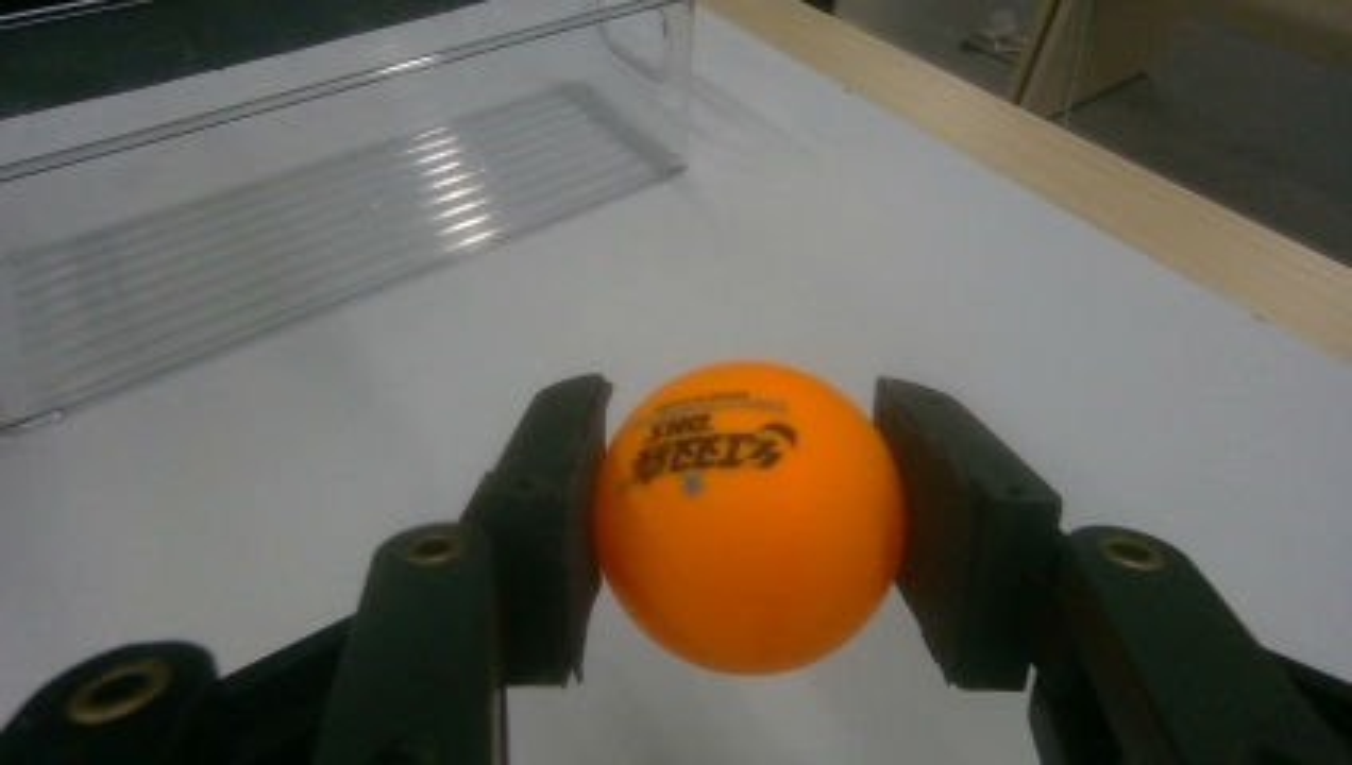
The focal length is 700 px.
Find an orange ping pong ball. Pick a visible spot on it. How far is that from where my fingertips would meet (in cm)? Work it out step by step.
Where the fingertips would meet: pixel (729, 422), depth ≈ 11.2 cm
Orange ping pong ball: pixel (747, 517), depth ≈ 7.2 cm
Forward = object depth - fingertip depth = 7.2 - 11.2 = -4.0 cm
Right of the fingertips ≈ -0.1 cm
Down from the fingertips ≈ 0.8 cm
Total distance = √(forward² + right² + down²) = √((-4.0)² + (-0.1)² + 0.8²) = 4.1 cm
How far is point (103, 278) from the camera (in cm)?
24.4
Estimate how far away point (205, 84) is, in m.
0.254
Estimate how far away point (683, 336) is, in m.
0.233
